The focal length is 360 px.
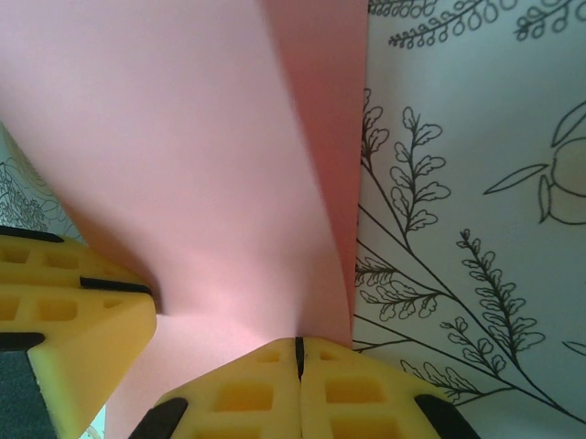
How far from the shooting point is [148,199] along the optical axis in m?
0.105

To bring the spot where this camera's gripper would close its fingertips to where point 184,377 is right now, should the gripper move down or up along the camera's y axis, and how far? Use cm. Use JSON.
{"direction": "down", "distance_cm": 2.2}

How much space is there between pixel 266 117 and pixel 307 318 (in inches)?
1.93

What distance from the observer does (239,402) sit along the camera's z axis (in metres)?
0.072

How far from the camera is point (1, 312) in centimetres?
8.8

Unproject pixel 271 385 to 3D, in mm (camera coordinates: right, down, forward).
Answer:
(-5, 32, 69)

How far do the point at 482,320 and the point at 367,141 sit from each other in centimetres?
4.0

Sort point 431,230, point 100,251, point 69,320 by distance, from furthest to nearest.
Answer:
point 100,251 → point 69,320 → point 431,230

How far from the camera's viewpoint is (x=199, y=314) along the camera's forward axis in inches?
4.39

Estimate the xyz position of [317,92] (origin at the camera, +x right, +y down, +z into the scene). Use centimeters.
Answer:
(0.4, -2.4, 6.9)

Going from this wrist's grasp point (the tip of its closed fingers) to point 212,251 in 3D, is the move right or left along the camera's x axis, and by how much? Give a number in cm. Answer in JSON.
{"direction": "left", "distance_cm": 2.4}

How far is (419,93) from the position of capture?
0.060 metres

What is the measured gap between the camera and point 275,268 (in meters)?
0.089

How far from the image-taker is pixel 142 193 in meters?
0.105

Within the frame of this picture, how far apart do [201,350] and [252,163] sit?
0.070 metres

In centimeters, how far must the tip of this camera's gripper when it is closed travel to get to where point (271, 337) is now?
1.0

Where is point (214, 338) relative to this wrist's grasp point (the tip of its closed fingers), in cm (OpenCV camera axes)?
(-2.7, 0.2, 1.9)

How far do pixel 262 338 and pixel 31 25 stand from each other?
0.116 metres

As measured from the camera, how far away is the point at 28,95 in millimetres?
119

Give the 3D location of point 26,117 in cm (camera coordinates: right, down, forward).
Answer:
(-9.6, -3.6, 12.5)

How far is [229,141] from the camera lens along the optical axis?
3.28 inches

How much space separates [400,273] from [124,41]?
0.087 metres

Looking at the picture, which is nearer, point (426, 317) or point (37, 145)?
point (426, 317)

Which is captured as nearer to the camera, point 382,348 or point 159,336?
point 382,348

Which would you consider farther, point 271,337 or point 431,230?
point 271,337

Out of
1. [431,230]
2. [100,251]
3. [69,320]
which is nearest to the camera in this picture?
[431,230]

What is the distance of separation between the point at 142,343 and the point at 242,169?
69 mm
